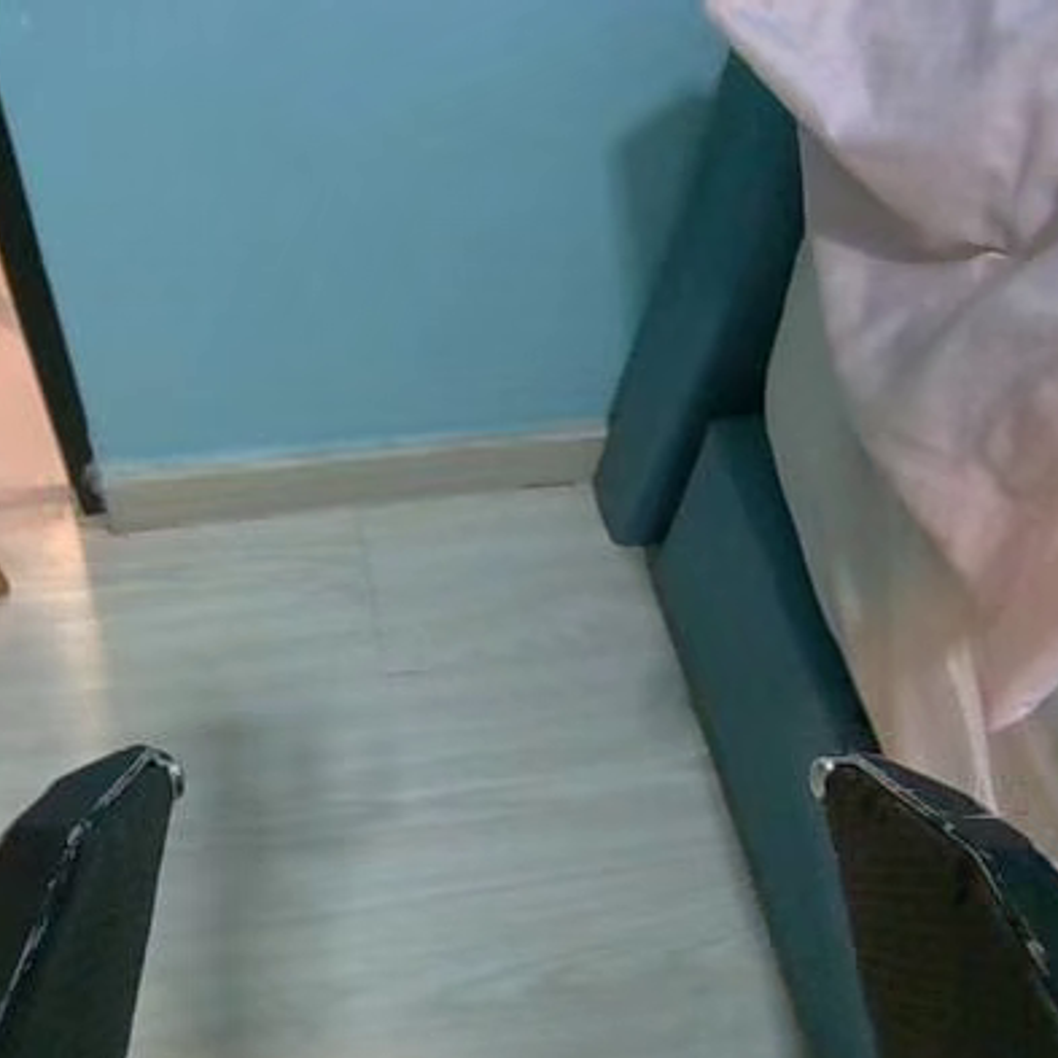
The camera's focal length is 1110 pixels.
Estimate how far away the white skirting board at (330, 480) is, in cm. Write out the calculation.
Physical size ≈ 40.7 cm
Edge pixels: (110, 501), (595, 455)
Size in the image = √((595 - 110)² + (501 - 455)²) = 487 px
Distance = focal length · physical size / size in the image = 1110 · 40.7 / 487 = 92.8 cm
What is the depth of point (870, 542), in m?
0.539
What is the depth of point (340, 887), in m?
0.805
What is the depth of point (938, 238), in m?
0.477
